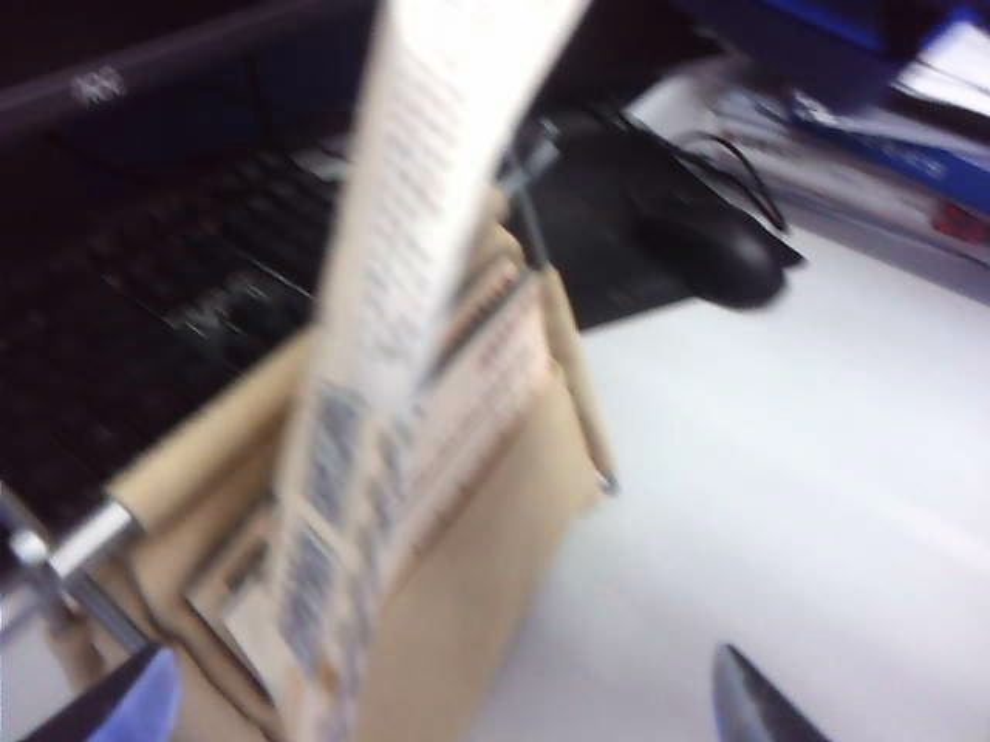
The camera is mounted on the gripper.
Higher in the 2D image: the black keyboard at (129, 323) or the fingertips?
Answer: The black keyboard at (129, 323) is higher in the 2D image.
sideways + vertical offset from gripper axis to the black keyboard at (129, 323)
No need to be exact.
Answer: The sideways and vertical offset from the gripper's axis to the black keyboard at (129, 323) is 0.18 m to the left and 0.07 m down.
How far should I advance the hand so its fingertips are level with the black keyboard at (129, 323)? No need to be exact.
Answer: That'd be 0.25 m.
